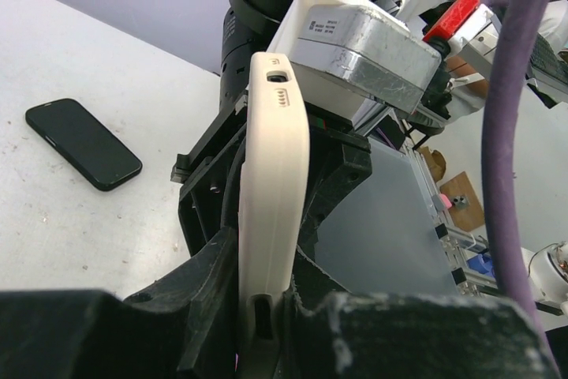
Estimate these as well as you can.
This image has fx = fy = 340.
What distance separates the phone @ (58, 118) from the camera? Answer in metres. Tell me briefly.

Relative to the camera, the phone @ (58, 118) sits at a depth of 0.458 metres.

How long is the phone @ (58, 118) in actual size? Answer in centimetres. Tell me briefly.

End to end, the phone @ (58, 118) spans about 15.3 centimetres.

